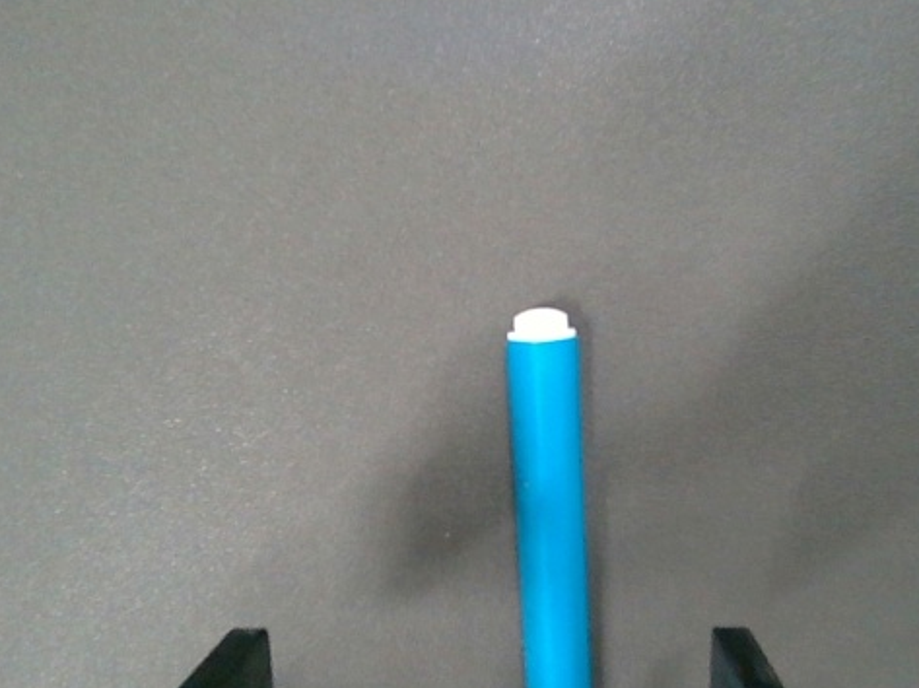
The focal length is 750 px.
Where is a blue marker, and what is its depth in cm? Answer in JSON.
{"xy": [544, 372], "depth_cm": 16.1}
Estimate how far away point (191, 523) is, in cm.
18.1
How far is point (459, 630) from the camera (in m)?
0.18
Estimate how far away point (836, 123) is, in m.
0.17
